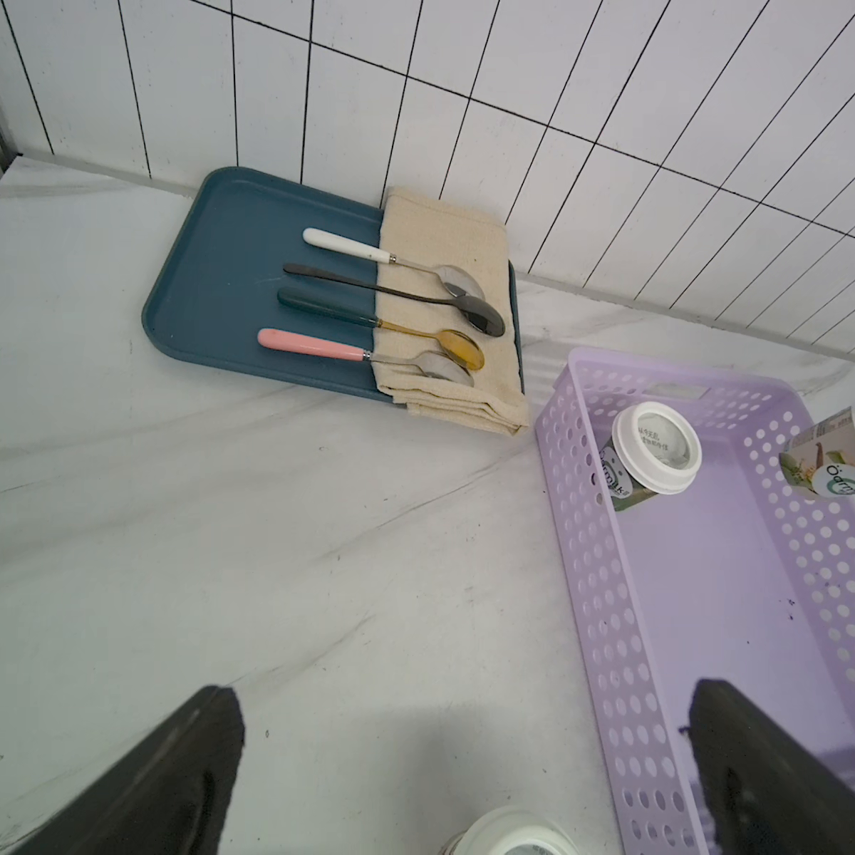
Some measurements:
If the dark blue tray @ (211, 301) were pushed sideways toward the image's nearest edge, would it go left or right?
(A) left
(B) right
A
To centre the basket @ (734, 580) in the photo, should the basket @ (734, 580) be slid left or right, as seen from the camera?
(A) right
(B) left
B
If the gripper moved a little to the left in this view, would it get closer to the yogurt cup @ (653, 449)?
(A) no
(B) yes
A
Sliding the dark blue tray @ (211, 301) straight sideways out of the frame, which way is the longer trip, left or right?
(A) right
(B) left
A
